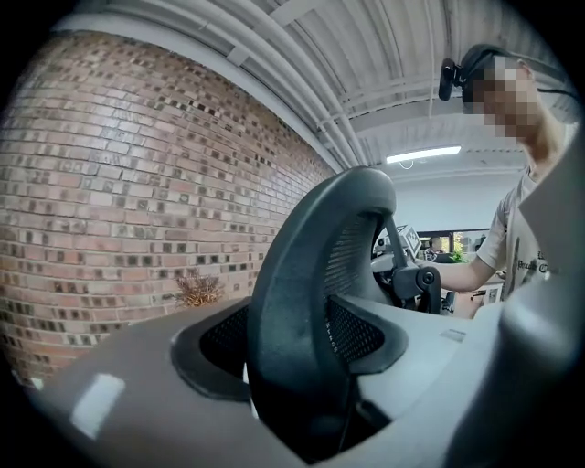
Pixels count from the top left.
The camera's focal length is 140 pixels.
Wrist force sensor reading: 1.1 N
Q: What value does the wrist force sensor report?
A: 1.1 N
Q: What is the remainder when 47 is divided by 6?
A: The remainder is 5.
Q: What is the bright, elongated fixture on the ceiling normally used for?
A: It is normally used to illuminate the room.
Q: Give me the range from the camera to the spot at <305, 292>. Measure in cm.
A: 7.2 cm
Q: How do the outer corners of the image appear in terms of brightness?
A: The corners of the image are dark, as is typical of a wide-angle lens with vignetting.
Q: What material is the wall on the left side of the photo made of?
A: The wall on the left is made of brick.
